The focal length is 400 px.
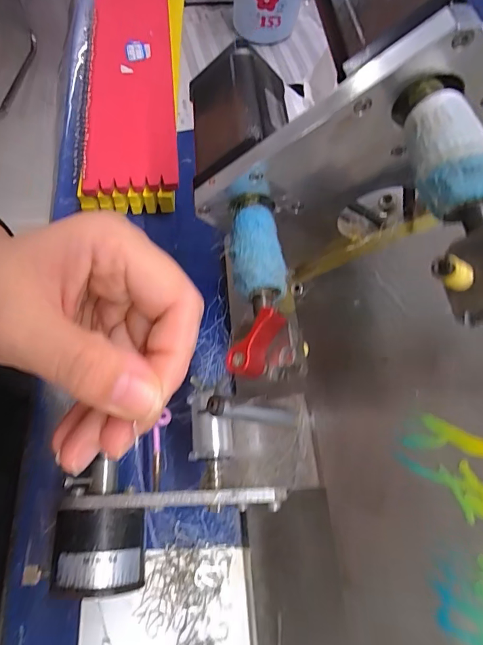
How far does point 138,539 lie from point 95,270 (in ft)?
0.470

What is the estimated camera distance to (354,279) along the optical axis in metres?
0.197

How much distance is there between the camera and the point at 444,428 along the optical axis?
6.39 inches

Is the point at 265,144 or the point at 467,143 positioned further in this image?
the point at 265,144

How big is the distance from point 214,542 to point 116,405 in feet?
0.546

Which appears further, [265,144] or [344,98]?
[265,144]

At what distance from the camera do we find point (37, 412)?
0.896ft

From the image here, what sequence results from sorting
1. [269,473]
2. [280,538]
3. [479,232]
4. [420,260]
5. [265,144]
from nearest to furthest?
[479,232] → [265,144] → [420,260] → [269,473] → [280,538]

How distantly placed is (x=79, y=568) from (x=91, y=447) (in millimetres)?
84

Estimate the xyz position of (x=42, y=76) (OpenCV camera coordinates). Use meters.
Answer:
(-0.747, -0.922, 1.318)

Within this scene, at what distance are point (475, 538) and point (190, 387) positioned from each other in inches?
7.02

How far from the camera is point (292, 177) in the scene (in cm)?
17.1

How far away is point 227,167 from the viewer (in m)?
0.170

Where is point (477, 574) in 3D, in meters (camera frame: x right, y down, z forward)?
(0.073, 0.078, 0.149)

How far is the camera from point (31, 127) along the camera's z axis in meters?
1.444

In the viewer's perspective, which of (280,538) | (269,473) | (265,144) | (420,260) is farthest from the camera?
(280,538)

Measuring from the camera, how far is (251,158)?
0.162m

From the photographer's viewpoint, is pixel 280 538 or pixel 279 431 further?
pixel 280 538

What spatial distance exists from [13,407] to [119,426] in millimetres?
292

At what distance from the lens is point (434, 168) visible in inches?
4.85

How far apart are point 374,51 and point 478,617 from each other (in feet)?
0.604

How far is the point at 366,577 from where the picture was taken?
0.169 m

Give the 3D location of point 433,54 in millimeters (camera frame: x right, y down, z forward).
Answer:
(59, -84, 124)
